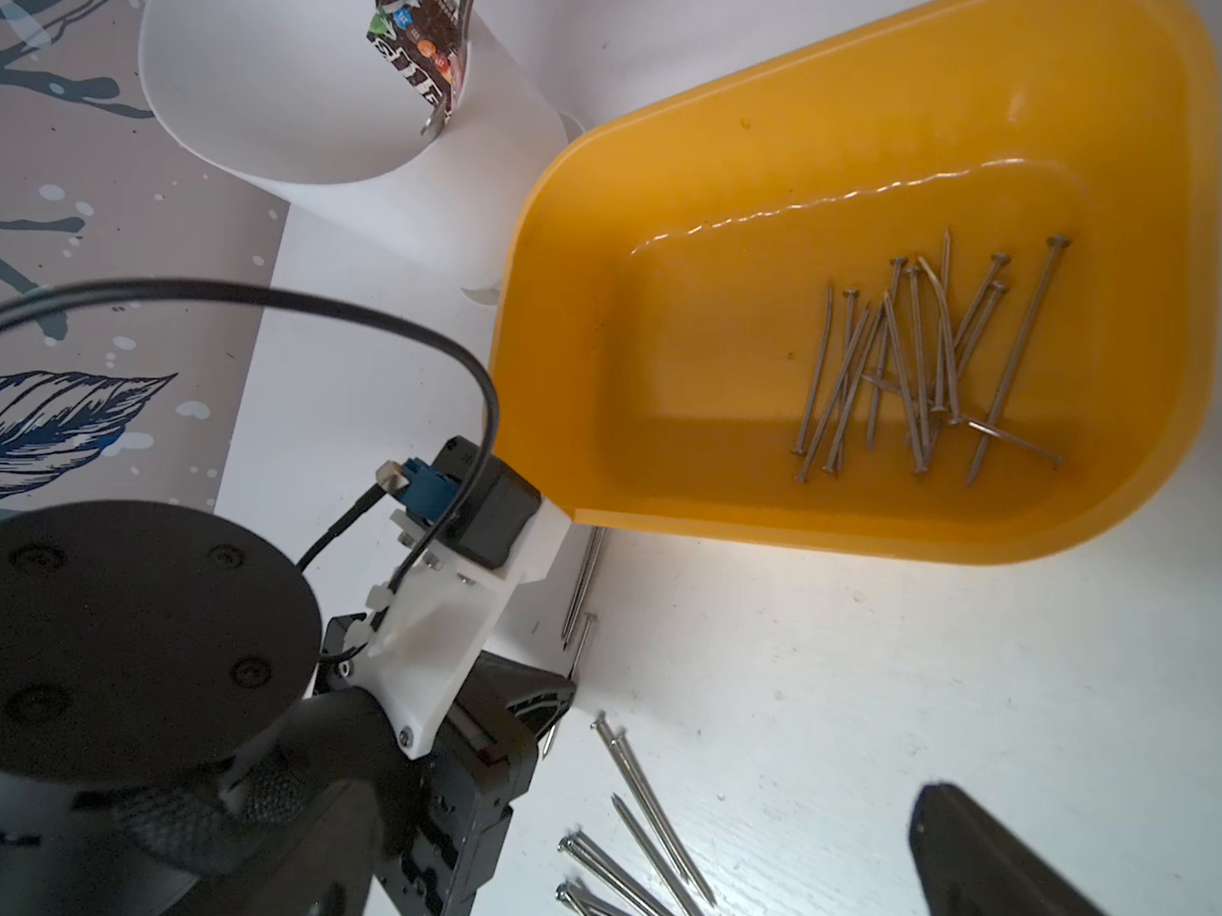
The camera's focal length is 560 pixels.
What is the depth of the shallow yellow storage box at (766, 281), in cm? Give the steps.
Physical size ~ 24.4 cm
Edge pixels: (507, 281), (1216, 281)
Apparent size = 1216 - 507 = 709 px
Depth = focal length * physical size / apparent size = 560 * 24.4 / 709 = 19.3 cm
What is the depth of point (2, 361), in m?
0.455
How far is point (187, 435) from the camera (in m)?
0.559
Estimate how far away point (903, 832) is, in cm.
20.2
